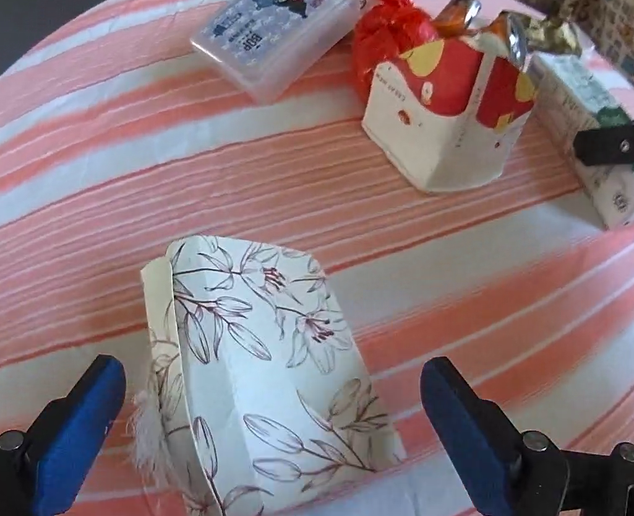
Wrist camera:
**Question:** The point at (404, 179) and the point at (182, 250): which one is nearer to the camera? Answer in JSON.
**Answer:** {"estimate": "point at (182, 250)"}

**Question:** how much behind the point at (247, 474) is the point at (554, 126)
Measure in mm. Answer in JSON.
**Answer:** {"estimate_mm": 114}

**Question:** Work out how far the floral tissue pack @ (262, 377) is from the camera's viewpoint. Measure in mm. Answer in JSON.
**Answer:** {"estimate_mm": 101}

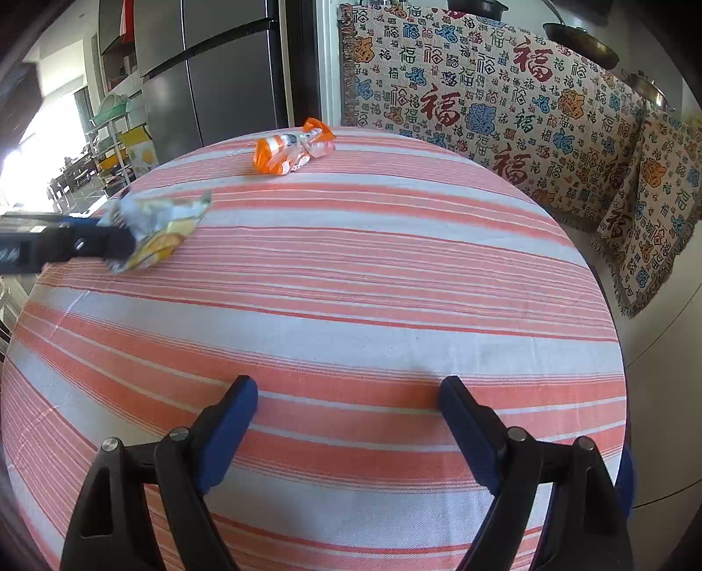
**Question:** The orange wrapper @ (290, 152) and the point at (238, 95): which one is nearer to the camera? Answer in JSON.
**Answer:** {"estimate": "orange wrapper @ (290, 152)"}

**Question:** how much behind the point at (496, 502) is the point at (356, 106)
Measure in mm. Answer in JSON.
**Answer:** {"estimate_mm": 597}

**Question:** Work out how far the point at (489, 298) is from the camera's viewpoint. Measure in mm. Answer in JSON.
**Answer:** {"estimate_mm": 147}

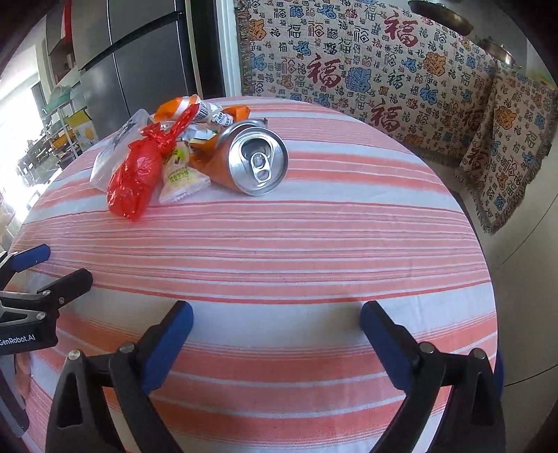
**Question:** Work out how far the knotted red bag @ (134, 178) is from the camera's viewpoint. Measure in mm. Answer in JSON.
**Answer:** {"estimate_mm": 131}

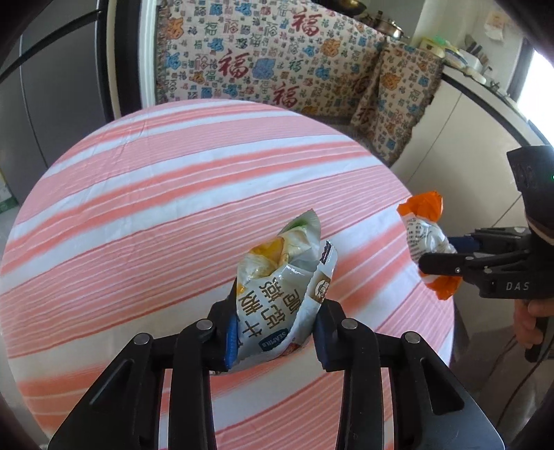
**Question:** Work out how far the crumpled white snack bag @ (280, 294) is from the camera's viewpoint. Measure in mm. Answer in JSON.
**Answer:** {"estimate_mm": 87}

